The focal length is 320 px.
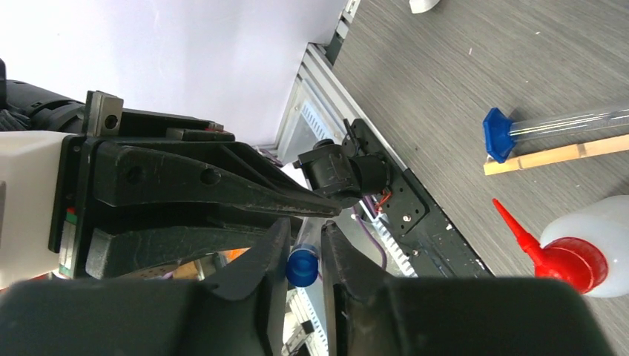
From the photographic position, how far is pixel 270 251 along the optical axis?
9.6cm

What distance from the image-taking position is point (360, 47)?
52.2 cm

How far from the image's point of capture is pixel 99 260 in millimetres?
125

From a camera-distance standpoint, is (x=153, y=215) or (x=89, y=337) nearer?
(x=89, y=337)

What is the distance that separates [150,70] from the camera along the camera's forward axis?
540 millimetres

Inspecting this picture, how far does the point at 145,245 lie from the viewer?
0.14 metres

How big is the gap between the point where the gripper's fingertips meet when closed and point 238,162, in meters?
0.06

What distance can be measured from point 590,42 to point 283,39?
18.48 inches

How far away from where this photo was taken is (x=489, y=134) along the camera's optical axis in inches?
12.37

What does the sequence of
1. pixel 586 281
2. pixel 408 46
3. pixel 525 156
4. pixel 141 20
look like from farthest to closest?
pixel 141 20 > pixel 408 46 > pixel 525 156 > pixel 586 281

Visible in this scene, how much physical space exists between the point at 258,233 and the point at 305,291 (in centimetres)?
67.9

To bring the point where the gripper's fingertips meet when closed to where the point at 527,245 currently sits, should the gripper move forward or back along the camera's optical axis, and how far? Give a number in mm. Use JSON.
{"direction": "forward", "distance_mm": 59}

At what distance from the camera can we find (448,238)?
0.43m

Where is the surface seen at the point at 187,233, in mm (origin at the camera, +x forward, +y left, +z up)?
(149, 57, -24)

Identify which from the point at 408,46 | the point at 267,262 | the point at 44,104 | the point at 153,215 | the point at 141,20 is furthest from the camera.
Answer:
the point at 141,20

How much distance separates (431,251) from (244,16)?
0.48 m

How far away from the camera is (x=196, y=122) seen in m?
0.19

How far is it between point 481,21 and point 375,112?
0.19 meters

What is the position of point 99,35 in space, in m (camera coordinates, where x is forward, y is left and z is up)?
(0.466, 0.311, 0.216)

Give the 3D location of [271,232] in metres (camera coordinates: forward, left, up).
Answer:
(0.115, 0.014, -0.018)

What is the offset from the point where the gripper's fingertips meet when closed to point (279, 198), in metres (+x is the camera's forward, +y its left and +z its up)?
(0.017, 0.013, 0.010)

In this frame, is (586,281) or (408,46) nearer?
(586,281)

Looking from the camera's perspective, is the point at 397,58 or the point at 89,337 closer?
the point at 89,337

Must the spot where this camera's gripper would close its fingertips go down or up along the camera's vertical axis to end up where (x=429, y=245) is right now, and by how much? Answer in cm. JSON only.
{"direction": "down", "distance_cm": 7.3}

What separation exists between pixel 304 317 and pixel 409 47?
678 mm

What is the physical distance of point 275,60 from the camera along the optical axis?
638mm
